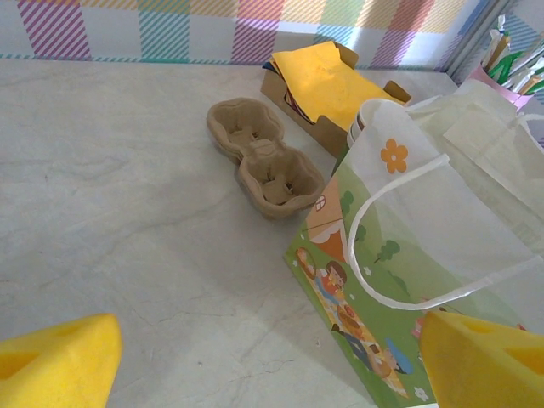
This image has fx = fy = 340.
**To get to the brown pulp cup carrier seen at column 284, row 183, must the bag seen at column 397, row 235 move right or left in the picture?**
left

**If the bag seen at column 397, row 235 is the reference, is the brown pulp cup carrier farther from the camera or closer?**
farther

